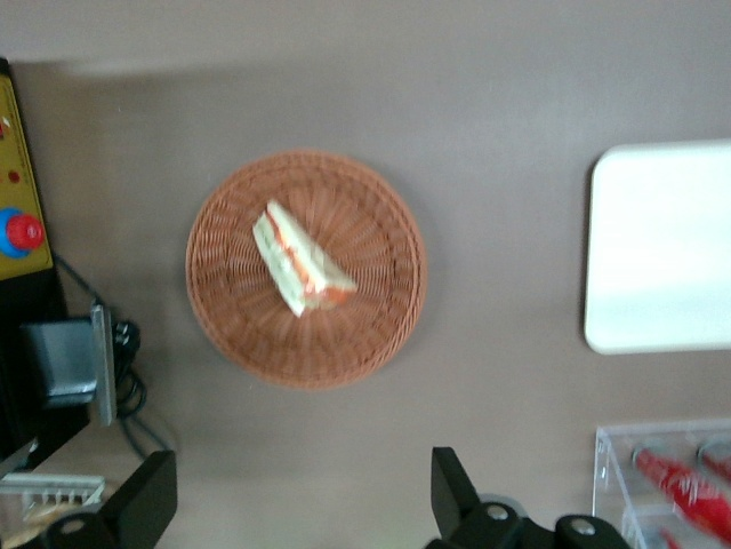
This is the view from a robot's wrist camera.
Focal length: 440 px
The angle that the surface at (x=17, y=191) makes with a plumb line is 1°.
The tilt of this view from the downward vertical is 10°.
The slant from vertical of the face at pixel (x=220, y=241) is 39°.
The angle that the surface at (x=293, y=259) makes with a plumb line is 50°.
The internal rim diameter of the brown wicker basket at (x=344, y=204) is 27.7 cm.
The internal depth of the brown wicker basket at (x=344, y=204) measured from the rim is 4.2 cm.
